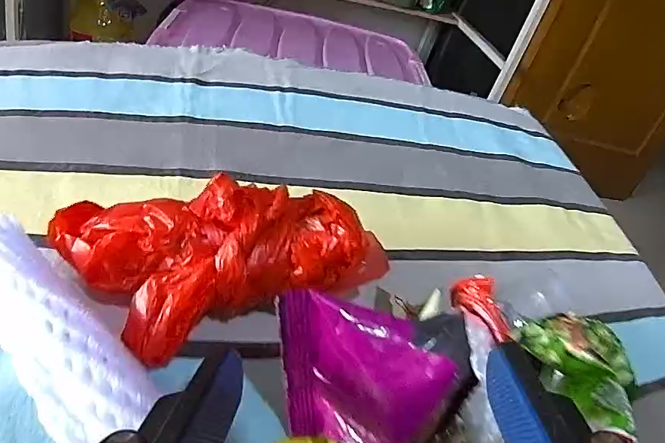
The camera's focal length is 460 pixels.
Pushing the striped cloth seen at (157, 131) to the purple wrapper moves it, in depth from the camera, closer
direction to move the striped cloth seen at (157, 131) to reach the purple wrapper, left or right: right
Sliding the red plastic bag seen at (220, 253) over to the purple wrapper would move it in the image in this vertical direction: down.
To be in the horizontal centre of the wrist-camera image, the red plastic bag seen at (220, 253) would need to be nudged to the right.
